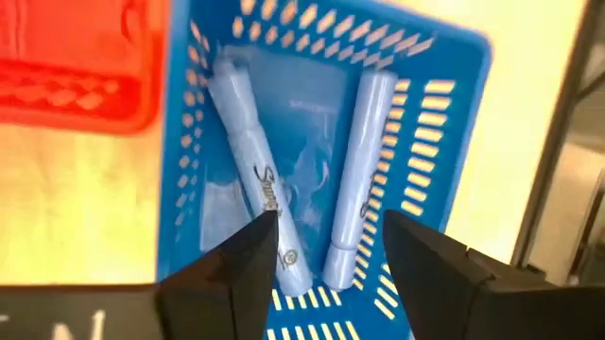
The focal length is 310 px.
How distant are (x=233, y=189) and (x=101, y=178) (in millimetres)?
59

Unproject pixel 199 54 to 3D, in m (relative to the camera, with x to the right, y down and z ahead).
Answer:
(-0.038, -0.043, 0.110)

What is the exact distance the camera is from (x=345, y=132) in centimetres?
16.6

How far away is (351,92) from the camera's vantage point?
16.2 cm

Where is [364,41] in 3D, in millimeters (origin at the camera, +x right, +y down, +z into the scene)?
(24, -54, 124)

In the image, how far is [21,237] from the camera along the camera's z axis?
13.3 centimetres

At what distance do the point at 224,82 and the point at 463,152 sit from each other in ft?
0.337

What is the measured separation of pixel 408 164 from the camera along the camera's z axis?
0.146 metres

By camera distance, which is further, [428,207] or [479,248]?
[479,248]

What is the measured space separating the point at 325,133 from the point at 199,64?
0.073 meters

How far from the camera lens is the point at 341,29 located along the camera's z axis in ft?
0.385

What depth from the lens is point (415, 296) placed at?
0.082m

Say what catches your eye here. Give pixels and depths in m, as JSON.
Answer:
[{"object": "blue basket", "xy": [444, 112], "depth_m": 0.130}]

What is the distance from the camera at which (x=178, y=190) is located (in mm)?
102

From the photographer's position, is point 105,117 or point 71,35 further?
point 71,35

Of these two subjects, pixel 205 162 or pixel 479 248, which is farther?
pixel 479 248

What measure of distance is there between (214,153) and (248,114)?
29 millimetres

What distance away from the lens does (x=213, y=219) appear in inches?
6.11
